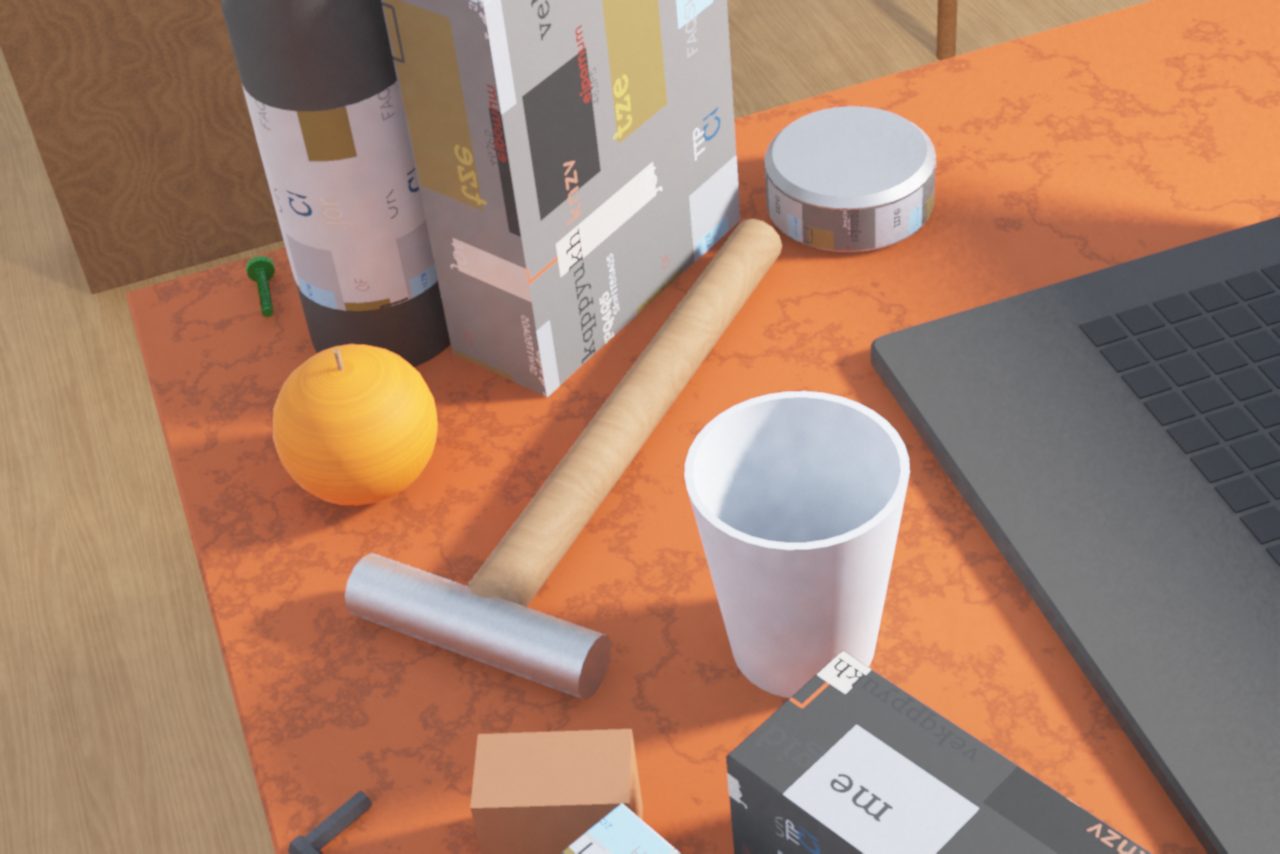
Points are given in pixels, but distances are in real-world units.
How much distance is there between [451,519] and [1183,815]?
0.330 metres

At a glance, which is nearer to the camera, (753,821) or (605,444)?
(753,821)

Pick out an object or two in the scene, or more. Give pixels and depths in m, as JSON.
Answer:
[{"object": "block", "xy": [550, 787], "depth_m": 0.658}, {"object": "cup", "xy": [798, 496], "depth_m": 0.745}]

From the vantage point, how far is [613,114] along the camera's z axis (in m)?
0.833

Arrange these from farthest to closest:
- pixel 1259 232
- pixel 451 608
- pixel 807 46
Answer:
pixel 807 46 → pixel 1259 232 → pixel 451 608

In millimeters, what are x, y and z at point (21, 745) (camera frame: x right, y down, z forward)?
(-639, 329, 1945)

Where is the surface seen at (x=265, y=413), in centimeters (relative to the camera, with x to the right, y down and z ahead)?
(-17.6, -0.6, 88.6)

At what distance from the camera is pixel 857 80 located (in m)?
2.702

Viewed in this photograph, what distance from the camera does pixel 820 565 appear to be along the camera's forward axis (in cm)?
66.8

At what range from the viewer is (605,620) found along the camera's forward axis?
2.542 feet

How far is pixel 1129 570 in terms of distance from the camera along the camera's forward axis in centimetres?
75.5

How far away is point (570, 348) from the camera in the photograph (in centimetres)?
87.7

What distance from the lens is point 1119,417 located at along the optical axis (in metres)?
0.818

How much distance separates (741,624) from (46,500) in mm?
1666

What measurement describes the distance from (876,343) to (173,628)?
4.443 feet

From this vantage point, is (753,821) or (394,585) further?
(394,585)

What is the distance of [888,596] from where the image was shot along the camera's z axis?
0.771 m

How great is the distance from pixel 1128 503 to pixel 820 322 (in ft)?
0.607
